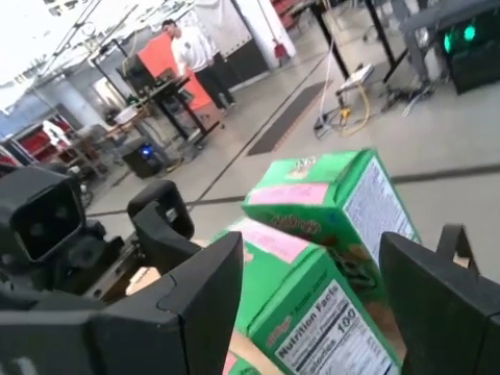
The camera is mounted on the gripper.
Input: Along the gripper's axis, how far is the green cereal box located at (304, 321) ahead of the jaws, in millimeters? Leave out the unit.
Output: 9
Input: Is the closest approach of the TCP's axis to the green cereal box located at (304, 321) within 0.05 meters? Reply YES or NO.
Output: YES
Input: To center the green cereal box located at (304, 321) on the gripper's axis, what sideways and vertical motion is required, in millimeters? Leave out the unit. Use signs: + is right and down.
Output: (-2, 38)
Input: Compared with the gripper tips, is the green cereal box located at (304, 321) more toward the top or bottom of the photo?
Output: bottom
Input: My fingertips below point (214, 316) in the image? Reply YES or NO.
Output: NO
